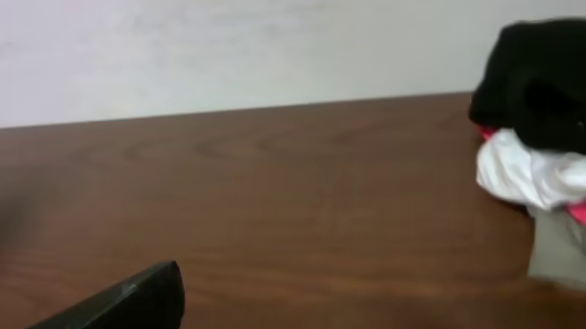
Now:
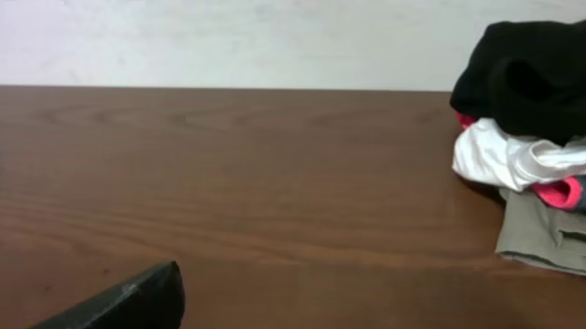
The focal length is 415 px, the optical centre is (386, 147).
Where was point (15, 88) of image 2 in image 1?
[45, 128]
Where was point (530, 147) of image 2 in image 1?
[555, 164]
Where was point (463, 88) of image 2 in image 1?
[481, 101]
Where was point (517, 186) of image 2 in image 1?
[545, 205]
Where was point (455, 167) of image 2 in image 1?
[479, 181]
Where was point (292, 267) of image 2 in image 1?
[324, 303]
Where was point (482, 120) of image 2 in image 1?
[503, 131]
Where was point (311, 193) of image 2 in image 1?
[336, 219]
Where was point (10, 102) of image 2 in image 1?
[42, 144]
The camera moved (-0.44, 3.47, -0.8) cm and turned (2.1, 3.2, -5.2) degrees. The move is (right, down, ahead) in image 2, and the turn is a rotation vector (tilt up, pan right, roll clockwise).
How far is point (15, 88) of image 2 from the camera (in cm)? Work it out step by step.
Same point in image 1: (45, 128)
Lens distortion: small
Without the rotation = (45, 128) rotated by (-2.1, -3.2, 5.2) degrees = (8, 109)
Shift in y = 109 - 88 = 21 px
Pixels from centre = 109 - 147 = -38 px
Depth = (focal length × move down - pixels from centre × move ahead) / shift = (415 × 3.47 - (-38) × (-0.8)) / 21 = (1440.05 - 30.4) / 21 = 1409.65 / 21 = 67.1 cm
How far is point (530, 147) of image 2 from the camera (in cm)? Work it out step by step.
Same point in image 1: (555, 164)
Lens distortion: small
Without the rotation = (555, 164) rotated by (-2.1, -3.2, 5.2) degrees = (526, 193)
Shift in y = 193 - 147 = 46 px
Pixels from centre = 193 - 147 = 46 px
Depth = (focal length × move down - pixels from centre × move ahead) / shift = (415 × 3.47 - 46 × (-0.8)) / 46 = (1440.05 - (-36.8)) / 46 = 1476.85 / 46 = 32.1 cm
